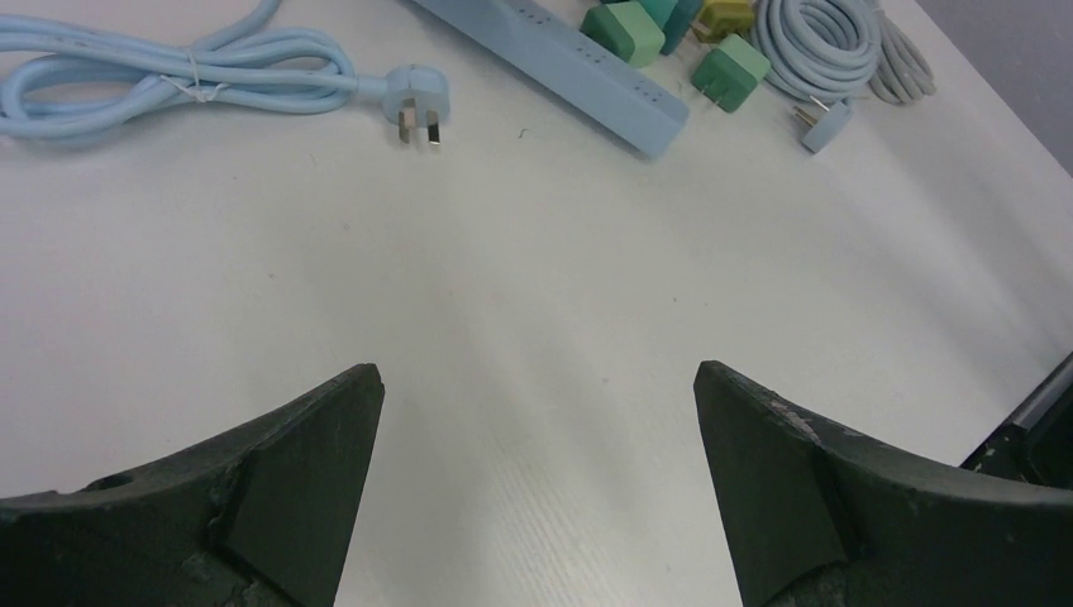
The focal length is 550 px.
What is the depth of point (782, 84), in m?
0.42
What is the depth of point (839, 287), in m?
0.36
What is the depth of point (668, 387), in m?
0.30
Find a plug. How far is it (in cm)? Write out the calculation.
Location: (415, 101)
Edge pixels: (382, 103), (449, 105)
Span in the image = √((449 - 382)² + (105 - 103)²) = 67 px
Real span ≈ 3.6 cm
Depth = focal length × real span / span in the image = 550 × 3.6 / 67 = 29.6 cm
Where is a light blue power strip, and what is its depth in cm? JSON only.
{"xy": [597, 70], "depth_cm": 33.1}
